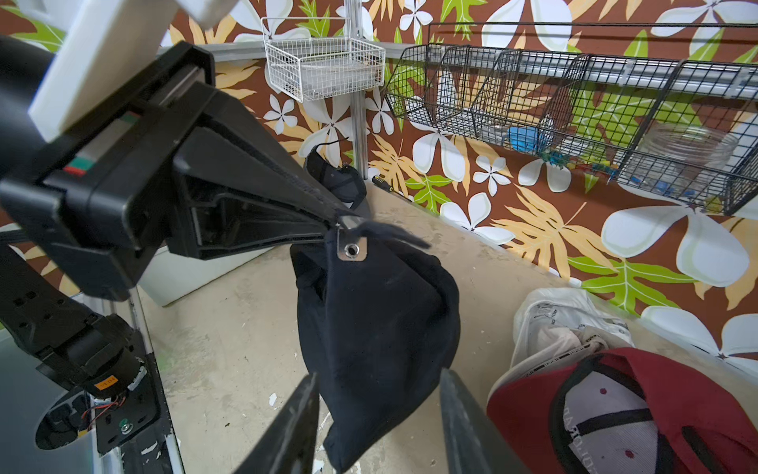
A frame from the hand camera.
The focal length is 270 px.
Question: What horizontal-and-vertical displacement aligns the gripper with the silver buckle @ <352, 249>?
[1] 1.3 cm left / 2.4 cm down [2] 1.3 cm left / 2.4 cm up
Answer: [2]

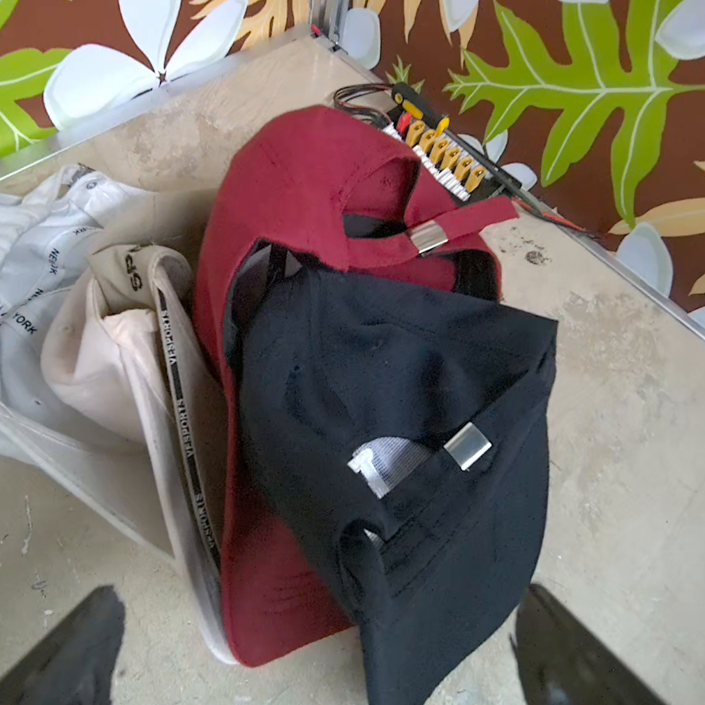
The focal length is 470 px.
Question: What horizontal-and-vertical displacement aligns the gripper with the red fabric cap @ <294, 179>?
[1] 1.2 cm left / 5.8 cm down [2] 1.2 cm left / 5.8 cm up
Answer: [2]

